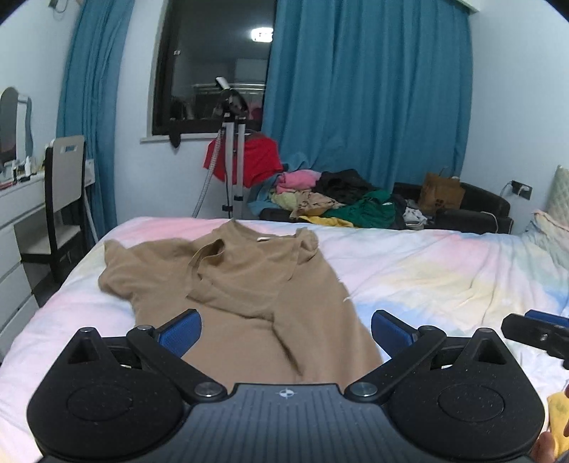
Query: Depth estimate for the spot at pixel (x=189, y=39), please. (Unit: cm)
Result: 135 cm
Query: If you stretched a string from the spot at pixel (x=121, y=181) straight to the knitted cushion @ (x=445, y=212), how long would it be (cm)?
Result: This photo doesn't show any knitted cushion.
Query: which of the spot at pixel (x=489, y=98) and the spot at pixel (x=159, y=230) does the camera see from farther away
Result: the spot at pixel (x=489, y=98)
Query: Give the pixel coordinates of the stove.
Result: I can't tell, because I don't see any stove.
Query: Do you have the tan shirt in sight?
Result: yes
